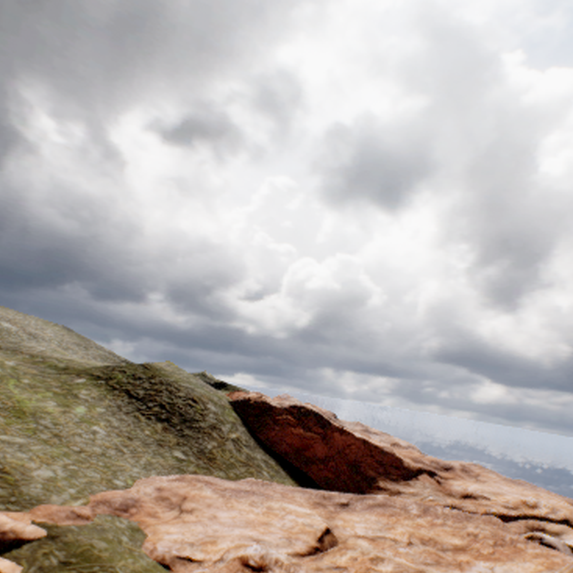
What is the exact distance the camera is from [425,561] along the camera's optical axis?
33.5 metres

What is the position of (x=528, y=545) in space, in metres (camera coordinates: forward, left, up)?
(38.17, -19.60, -21.21)

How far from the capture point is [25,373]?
49.2 m

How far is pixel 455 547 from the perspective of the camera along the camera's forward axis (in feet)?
120

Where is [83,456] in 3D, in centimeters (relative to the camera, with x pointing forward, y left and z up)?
(3587, 1552, -1317)

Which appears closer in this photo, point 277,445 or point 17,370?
point 17,370

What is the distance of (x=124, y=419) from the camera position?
46248mm

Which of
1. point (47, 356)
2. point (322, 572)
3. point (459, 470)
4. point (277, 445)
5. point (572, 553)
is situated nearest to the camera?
point (322, 572)

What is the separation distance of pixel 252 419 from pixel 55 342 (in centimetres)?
3717

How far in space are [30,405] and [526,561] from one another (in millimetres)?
42013

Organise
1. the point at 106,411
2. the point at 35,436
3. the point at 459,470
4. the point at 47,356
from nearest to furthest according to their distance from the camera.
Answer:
the point at 35,436 < the point at 106,411 < the point at 47,356 < the point at 459,470

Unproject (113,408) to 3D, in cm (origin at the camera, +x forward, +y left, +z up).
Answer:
(4807, 1743, -1253)

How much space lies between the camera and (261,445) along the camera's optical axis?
55571 millimetres

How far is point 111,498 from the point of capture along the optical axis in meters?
30.1

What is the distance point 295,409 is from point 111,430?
23904 millimetres

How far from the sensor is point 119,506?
97.4 feet

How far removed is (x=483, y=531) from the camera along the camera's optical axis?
130ft

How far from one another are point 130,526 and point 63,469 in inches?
288

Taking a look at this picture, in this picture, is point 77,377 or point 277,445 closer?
point 77,377

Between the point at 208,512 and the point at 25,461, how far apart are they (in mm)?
12654

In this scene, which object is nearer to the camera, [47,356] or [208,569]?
[208,569]

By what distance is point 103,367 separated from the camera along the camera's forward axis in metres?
56.0

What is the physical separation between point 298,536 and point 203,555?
279 inches
